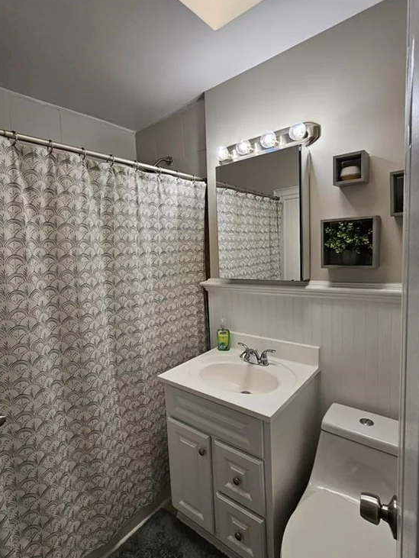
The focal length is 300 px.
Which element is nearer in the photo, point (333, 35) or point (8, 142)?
point (8, 142)

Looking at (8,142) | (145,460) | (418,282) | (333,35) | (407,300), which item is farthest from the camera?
(145,460)

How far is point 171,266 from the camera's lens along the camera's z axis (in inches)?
69.7

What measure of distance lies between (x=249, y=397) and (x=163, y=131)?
1.77 m

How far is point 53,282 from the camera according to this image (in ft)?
4.14

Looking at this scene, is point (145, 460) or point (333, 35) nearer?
point (333, 35)

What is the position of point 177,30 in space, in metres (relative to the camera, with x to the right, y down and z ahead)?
(-0.14, -1.05, 1.23)

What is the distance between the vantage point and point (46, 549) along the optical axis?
4.12 feet

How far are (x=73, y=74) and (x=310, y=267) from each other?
1541 mm

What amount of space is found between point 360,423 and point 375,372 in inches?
9.1

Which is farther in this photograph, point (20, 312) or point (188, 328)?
point (188, 328)

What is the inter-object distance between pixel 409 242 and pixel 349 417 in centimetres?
131

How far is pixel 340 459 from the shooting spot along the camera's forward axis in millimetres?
1291

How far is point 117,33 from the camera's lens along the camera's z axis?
4.02 feet

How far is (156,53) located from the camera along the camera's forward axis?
1.36 meters

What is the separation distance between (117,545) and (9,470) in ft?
2.55

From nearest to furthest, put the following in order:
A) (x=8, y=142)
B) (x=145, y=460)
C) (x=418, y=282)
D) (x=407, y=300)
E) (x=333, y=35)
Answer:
(x=418, y=282) → (x=407, y=300) → (x=8, y=142) → (x=333, y=35) → (x=145, y=460)

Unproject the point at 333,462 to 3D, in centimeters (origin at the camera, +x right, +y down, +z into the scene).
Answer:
(53, 78, 130)

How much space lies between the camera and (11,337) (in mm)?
1127

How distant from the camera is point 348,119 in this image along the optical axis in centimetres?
135

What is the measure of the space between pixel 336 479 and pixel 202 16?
6.47 ft

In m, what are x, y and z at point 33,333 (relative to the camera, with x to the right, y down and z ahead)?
(-0.71, 0.22, 1.18)

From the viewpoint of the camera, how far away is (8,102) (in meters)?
1.54
